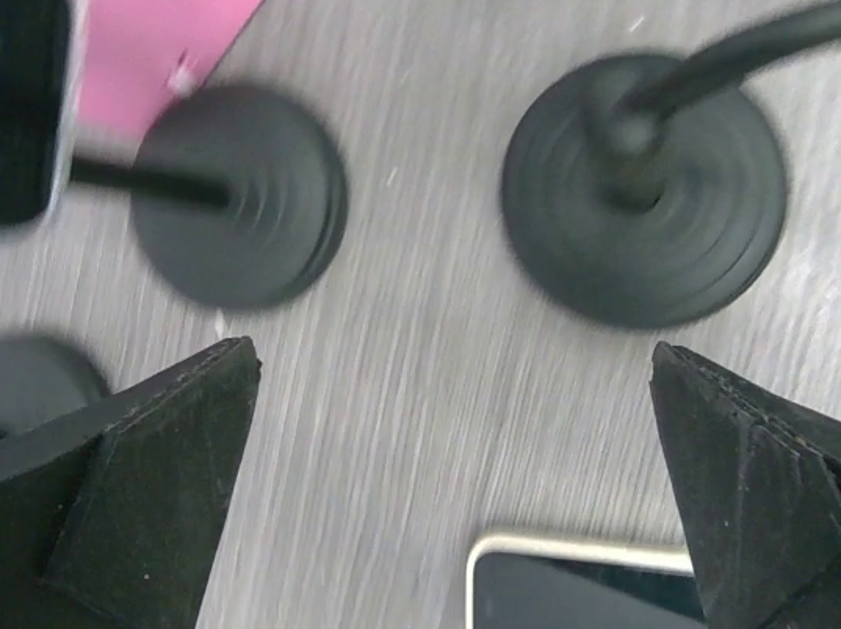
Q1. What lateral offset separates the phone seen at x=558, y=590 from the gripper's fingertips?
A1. 42 millimeters right

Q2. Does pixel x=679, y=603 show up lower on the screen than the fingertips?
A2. yes

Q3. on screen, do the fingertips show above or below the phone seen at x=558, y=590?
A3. above

